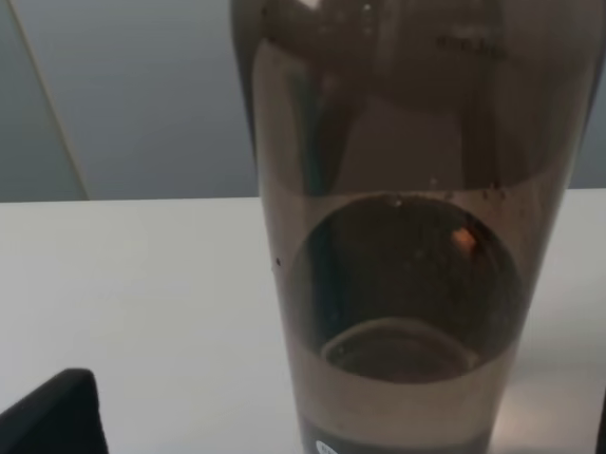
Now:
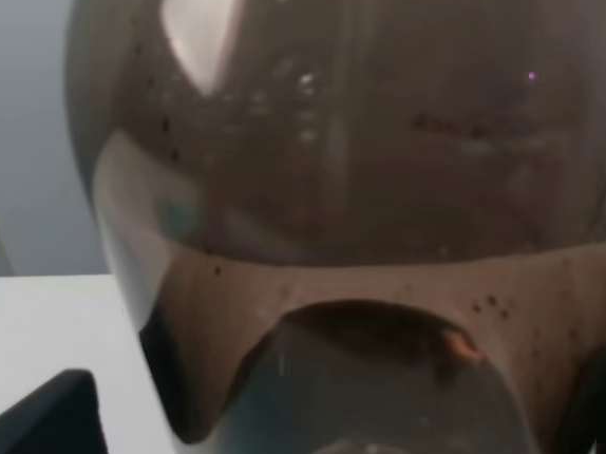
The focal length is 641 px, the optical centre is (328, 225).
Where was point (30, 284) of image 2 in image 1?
[118, 211]
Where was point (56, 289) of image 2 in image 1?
[140, 215]
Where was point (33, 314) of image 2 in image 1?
[123, 234]
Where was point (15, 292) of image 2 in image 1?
[106, 218]
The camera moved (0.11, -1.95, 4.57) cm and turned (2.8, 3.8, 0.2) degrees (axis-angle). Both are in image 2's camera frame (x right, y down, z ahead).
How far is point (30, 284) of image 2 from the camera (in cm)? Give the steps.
In image 1: (118, 211)
Lens distortion: small
Without the rotation = (118, 211) rotated by (-2.8, -3.8, -0.2) degrees = (70, 243)
Parallax in y = 243 - 284 = -41 px
Pixels from centre = 243 - 225 = 18 px
Depth = (focal length × move down - pixels from centre × move ahead) / parallax = (641 × (-1.95) - 18 × 4.57) / (-41) = (-1249.95 - 82.26) / (-41) = -1332.21 / (-41) = 32.5 cm
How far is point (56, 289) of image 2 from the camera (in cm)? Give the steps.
In image 1: (140, 215)
Lens distortion: small
Without the rotation = (140, 215) rotated by (-2.8, -3.8, -0.2) degrees = (93, 247)
Parallax in y = 247 - 289 = -42 px
Pixels from centre = 247 - 225 = 22 px
Depth = (focal length × move down - pixels from centre × move ahead) / parallax = (641 × (-1.95) - 22 × 4.57) / (-42) = (-1249.95 - 100.54) / (-42) = -1350.49 / (-42) = 32.2 cm
